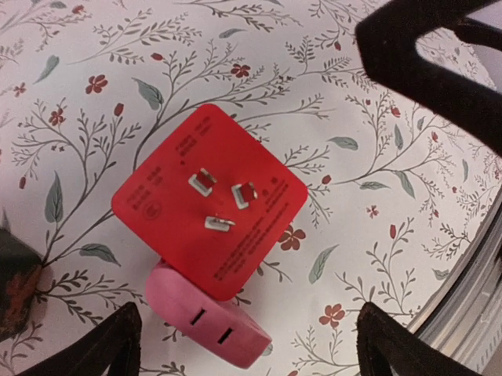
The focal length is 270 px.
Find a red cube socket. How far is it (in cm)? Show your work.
Position in the image: (212, 200)
Opposite edges: (155, 150), (267, 252)
Span in pixels = √((267 − 155)² + (252 − 150)²) = 151 px
Real span ≈ 5.8 cm
Distance = focal length × real span ÷ span in pixels = 270 × 5.8 ÷ 151 = 10.4 cm
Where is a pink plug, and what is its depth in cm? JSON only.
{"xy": [218, 325], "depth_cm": 8.4}
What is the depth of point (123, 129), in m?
0.156
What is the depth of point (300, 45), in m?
0.203
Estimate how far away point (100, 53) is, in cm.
16.3
